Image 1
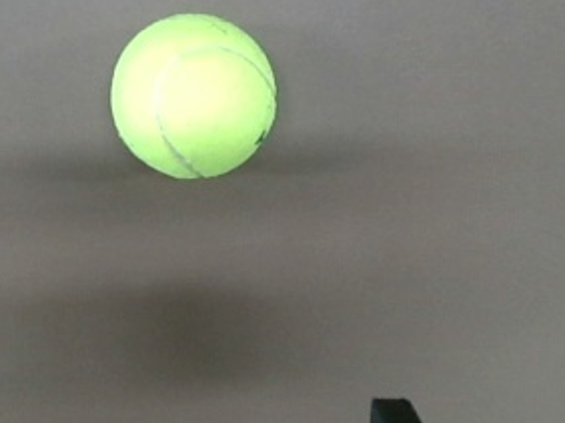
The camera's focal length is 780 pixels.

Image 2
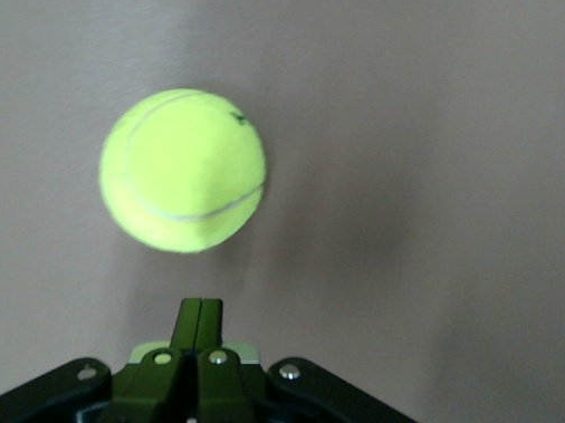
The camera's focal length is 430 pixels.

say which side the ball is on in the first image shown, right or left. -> left
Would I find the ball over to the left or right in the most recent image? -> left
